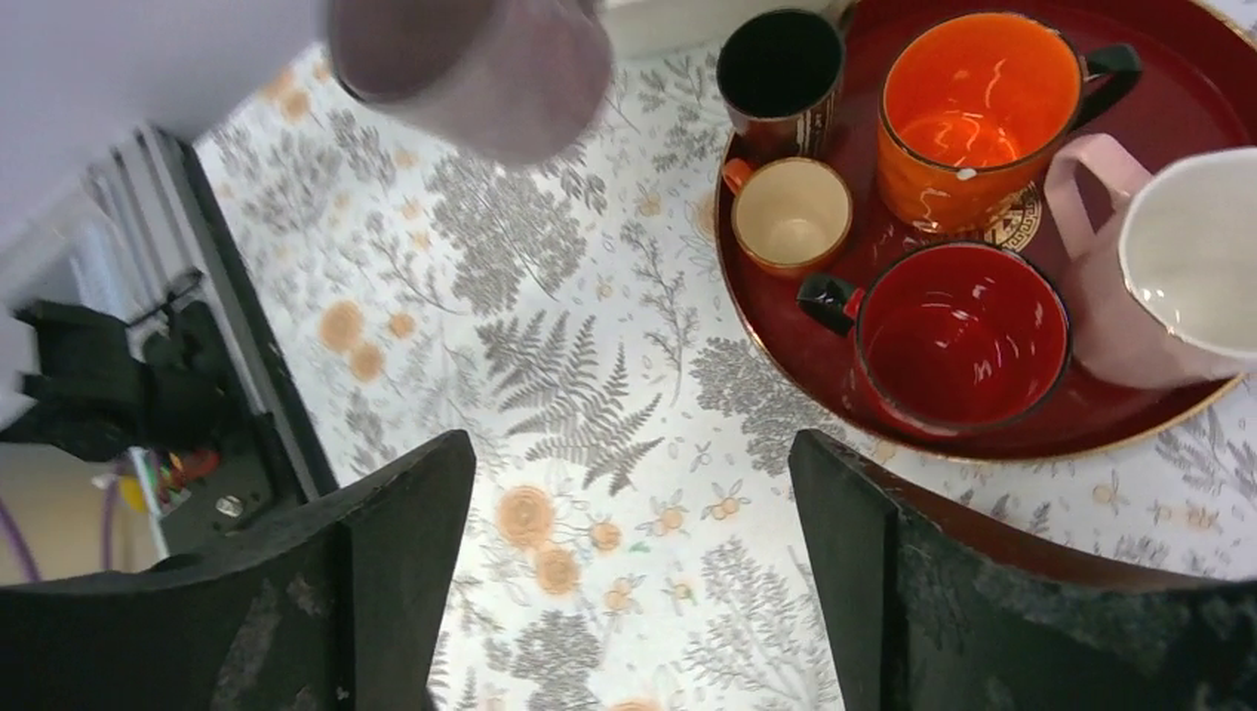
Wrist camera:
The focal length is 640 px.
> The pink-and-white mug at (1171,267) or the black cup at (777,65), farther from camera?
It would be the black cup.
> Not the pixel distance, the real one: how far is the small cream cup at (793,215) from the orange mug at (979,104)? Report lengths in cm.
Roughly 12.5 centimeters in a straight line.
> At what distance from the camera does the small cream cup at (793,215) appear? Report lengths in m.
It's 0.355 meters away.
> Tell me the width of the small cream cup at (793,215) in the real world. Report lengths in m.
Best guess: 0.064 meters.
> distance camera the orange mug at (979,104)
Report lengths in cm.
Close to 35.9 centimeters.
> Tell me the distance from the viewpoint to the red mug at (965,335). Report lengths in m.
Around 0.354 meters.
